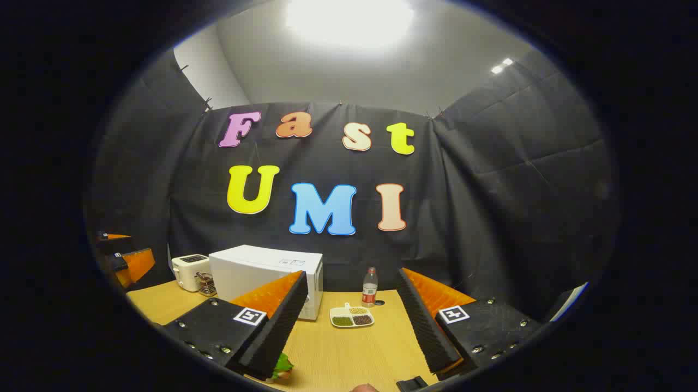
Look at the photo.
### How far back from the lens is pixel x=465, y=282? (Unit: centimetres) Reply in plain English.
Measured from the camera, pixel x=465, y=282 is 65.1 cm away.

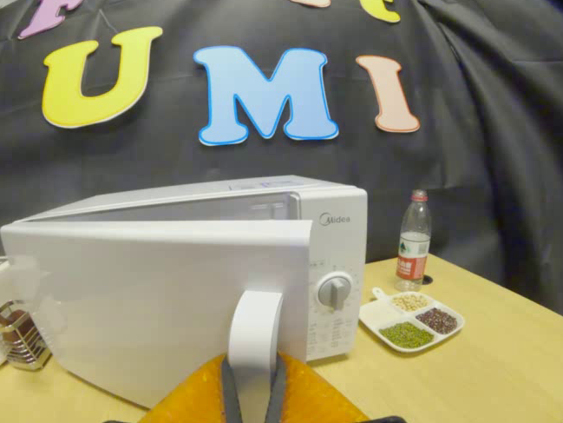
### How far back from the lens is pixel x=43, y=196? (Unit: centimetres) Reply in plain English.
Measured from the camera, pixel x=43, y=196 is 50.1 cm away.

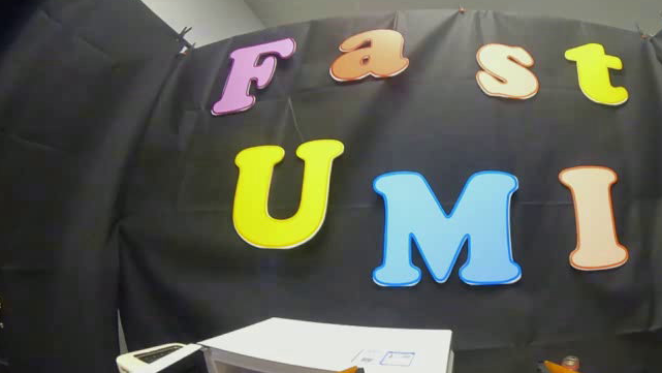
### How far back from the lens is pixel x=523, y=213? (Unit: centimetres) Reply in plain English.
Measured from the camera, pixel x=523, y=213 is 67.1 cm away.

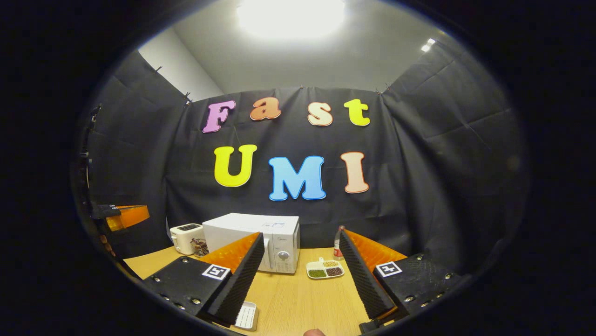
### How far back from the lens is pixel x=366, y=269? (Unit: centimetres) Reply in plain English.
Measured from the camera, pixel x=366, y=269 is 7.2 cm away.

